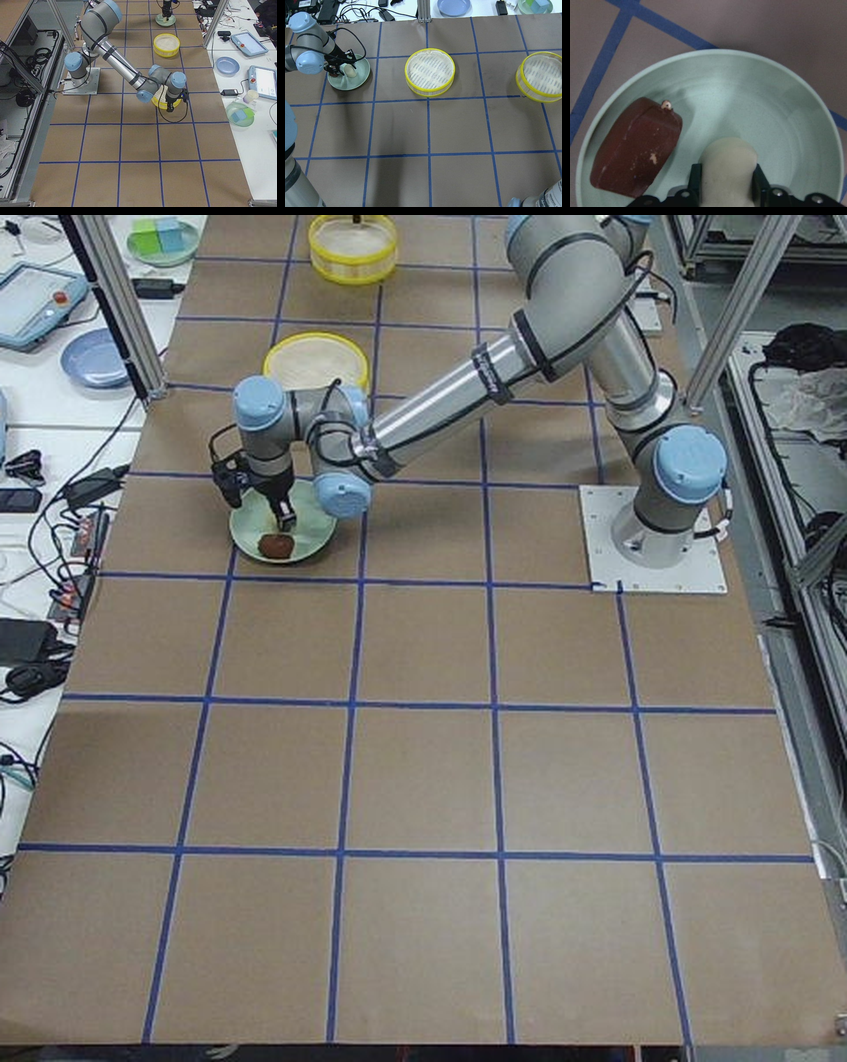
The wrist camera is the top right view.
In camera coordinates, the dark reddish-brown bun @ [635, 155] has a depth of 11.8 centimetres.
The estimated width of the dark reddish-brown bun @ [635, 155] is 4.0 centimetres.
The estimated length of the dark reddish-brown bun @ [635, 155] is 5.7 centimetres.
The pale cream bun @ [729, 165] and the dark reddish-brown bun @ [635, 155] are 6.1 centimetres apart.
